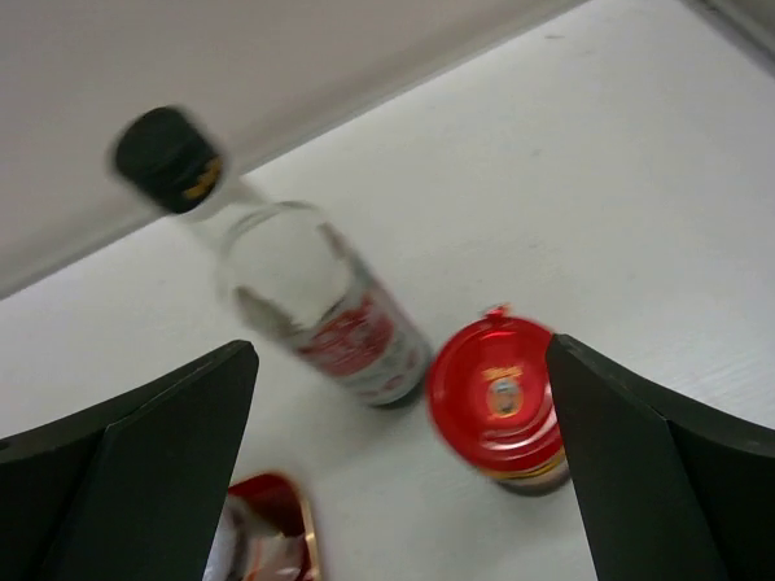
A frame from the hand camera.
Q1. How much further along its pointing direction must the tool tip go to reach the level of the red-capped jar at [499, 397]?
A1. Still 16 millimetres.

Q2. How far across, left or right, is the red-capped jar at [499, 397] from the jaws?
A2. Roughly 39 millimetres to the right for the red-capped jar at [499, 397].

